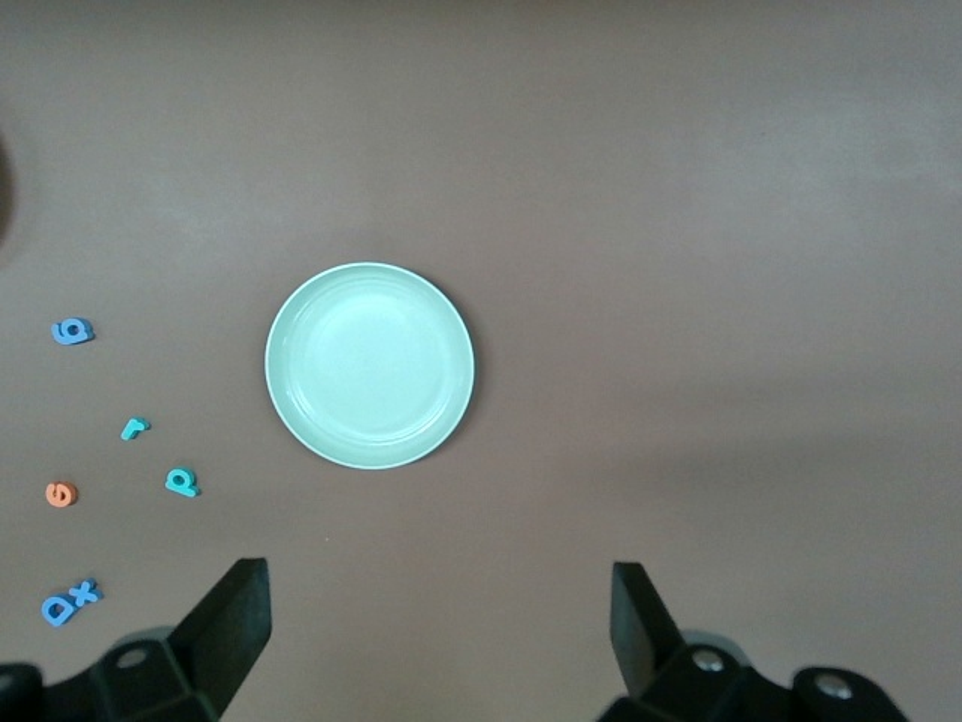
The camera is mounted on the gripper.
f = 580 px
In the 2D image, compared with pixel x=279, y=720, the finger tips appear higher.
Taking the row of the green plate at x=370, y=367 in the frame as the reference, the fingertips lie below it.
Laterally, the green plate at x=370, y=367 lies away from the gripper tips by 9.7 centimetres left.
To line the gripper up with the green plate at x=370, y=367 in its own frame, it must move 0.8 centimetres up.
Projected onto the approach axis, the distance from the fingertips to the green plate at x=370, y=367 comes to 41.2 centimetres.
